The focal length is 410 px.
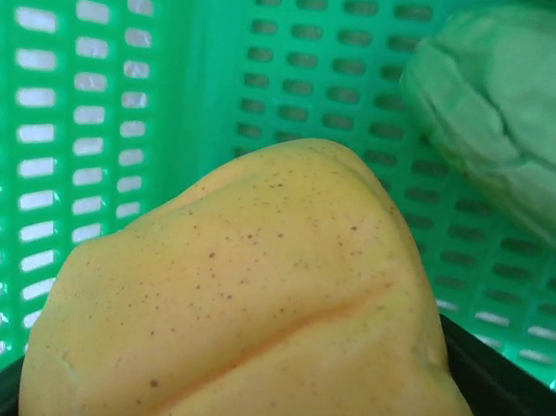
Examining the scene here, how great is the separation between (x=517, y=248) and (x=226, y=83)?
0.087 meters

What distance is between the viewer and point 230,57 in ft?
0.364

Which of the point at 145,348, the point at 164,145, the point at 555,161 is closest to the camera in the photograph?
the point at 145,348

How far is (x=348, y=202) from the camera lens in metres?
0.073

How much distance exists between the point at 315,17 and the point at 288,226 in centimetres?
6.1

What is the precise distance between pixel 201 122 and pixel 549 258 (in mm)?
97

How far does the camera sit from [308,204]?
7.2 cm

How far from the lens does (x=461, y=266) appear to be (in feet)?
0.358

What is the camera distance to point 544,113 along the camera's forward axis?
0.088 metres

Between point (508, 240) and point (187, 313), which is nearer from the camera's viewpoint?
point (187, 313)

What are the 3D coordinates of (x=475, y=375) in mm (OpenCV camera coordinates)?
(35, 29, 74)

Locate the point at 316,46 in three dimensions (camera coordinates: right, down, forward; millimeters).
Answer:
(10, -41, 104)

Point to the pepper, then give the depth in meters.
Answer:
(245, 301), 0.064 meters

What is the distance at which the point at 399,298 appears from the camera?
6.8 cm

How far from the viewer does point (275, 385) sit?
6.1cm

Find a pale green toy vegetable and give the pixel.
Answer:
[516,124]

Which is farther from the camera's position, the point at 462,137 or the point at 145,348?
the point at 462,137

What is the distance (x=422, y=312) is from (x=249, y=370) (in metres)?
0.030

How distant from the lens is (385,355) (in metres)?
0.064
